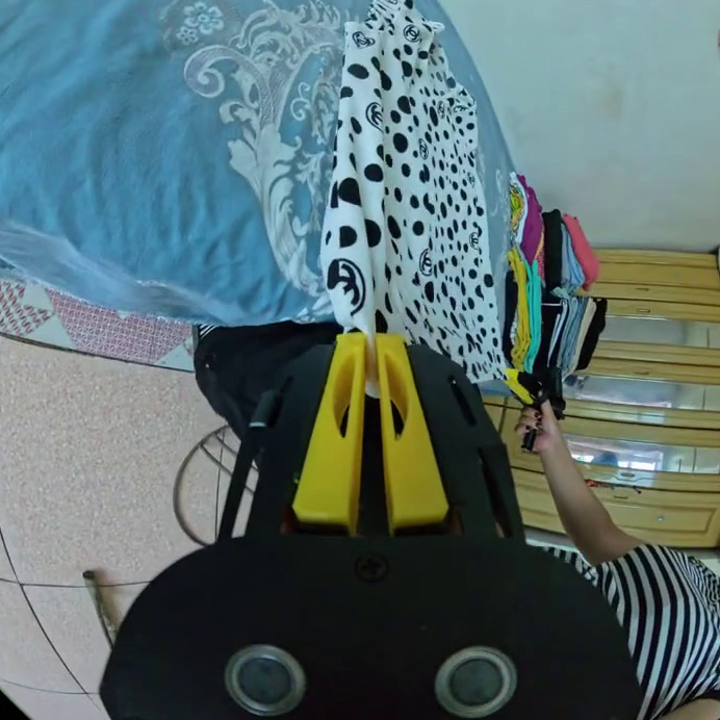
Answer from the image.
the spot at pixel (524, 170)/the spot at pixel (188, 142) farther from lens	the spot at pixel (524, 170)
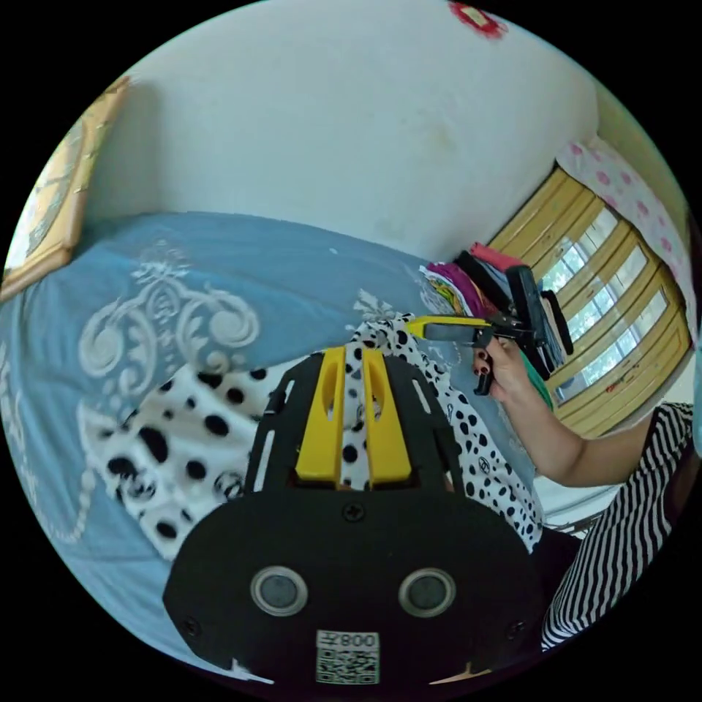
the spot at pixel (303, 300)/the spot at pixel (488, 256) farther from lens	the spot at pixel (488, 256)
